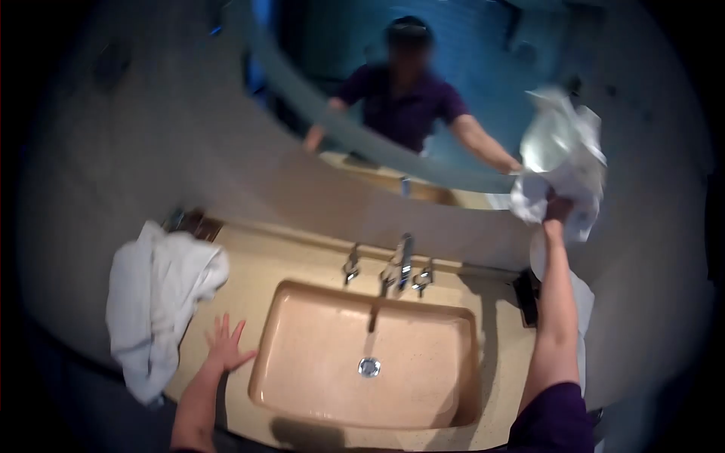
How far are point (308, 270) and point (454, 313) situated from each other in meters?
0.487

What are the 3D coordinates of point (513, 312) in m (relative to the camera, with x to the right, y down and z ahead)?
(0.465, 0.277, 0.614)

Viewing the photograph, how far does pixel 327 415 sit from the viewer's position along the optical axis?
0.439 metres

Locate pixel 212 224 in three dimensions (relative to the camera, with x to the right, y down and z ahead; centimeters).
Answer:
(-47.5, -0.8, 58.2)

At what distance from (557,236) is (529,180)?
12.7cm

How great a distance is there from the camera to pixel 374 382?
21.37 inches

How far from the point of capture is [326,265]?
2.021 feet

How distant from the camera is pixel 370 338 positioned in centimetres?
62.5

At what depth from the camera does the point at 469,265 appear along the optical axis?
66.4cm

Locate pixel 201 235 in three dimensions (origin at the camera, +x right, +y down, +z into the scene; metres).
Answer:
(-0.524, 0.027, 0.583)

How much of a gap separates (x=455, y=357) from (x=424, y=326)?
14.6cm

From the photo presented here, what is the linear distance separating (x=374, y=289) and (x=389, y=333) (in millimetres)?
159

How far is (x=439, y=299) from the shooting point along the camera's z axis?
0.617 meters

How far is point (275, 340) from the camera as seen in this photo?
0.550 m

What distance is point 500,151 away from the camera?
55.5cm

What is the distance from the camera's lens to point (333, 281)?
1.973 feet

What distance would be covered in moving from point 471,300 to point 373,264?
314 millimetres
